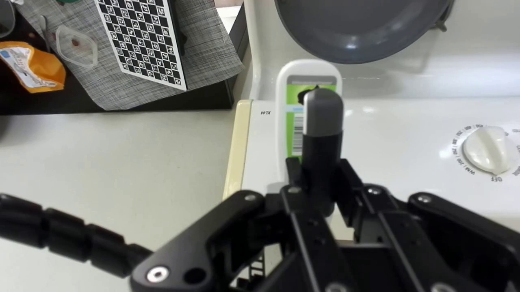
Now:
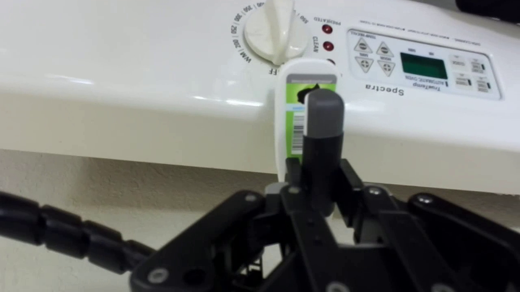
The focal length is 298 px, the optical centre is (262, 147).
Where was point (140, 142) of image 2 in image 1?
hidden
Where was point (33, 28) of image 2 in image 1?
hidden
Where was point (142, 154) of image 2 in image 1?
hidden
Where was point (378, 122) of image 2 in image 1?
out of view
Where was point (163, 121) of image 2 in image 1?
hidden
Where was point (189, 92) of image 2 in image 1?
hidden
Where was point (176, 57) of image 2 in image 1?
[422, 177]
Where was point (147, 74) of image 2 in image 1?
[408, 191]
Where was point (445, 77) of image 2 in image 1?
out of view
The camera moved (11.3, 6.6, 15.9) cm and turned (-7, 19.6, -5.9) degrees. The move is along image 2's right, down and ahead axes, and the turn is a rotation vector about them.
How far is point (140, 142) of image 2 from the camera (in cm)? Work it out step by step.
Same point in image 1: hidden, so can't triangulate
Estimated depth: about 22.4 cm
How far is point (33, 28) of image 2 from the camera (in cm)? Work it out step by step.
Same point in image 1: hidden, so can't triangulate
Estimated depth: about 19.4 cm
